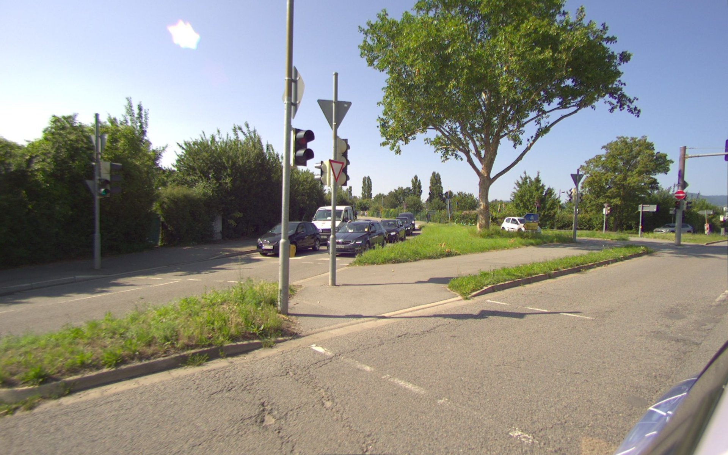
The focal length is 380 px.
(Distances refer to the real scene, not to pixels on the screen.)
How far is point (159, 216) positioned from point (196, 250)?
289cm

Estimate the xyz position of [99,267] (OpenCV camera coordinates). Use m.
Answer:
(-8.46, 1.38, 12.29)

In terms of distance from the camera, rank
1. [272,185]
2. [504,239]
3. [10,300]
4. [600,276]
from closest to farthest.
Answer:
[10,300]
[600,276]
[504,239]
[272,185]

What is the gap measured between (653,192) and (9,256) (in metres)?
63.9

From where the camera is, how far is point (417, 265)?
12.2 m

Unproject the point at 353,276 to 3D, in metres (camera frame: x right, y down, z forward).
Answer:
(-0.14, 1.41, 10.34)

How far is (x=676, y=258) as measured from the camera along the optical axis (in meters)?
14.7

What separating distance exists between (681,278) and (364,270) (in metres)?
8.41

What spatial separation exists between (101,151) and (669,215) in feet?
218

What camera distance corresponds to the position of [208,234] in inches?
760

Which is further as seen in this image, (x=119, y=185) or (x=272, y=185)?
(x=272, y=185)

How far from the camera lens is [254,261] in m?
14.8

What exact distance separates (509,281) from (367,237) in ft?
25.5

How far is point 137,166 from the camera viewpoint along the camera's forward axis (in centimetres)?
1555

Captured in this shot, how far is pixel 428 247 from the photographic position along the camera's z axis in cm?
1602

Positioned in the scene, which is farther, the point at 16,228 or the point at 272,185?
the point at 272,185

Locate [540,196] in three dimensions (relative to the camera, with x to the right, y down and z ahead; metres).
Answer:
(23.52, -3.28, 48.79)

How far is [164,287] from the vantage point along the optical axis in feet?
30.8

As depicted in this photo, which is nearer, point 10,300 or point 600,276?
point 10,300

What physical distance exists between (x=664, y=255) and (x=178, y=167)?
2476 centimetres

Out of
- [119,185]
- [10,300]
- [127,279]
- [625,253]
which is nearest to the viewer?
[10,300]

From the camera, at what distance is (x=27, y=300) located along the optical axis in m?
8.15

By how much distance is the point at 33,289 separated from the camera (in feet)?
32.5
